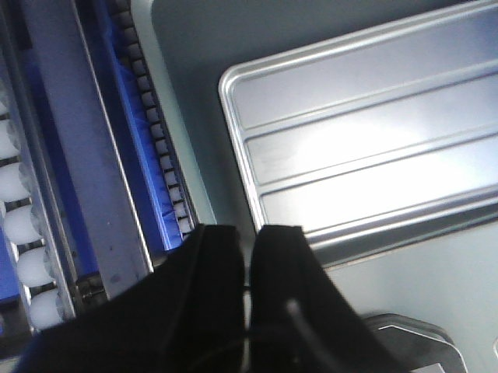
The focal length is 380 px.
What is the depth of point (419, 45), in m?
0.281
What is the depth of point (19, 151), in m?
0.284
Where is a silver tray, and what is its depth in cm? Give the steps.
Location: (363, 132)
Edge pixels: (354, 34), (403, 223)
Size in pixels = sqrt((403 - 354)^2 + (223 - 34)^2) = 195 px
Real size: about 14.2 cm
Depth = focal length * real size / size in pixels = 380 * 14.2 / 195 = 27.7 cm
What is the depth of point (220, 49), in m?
0.279
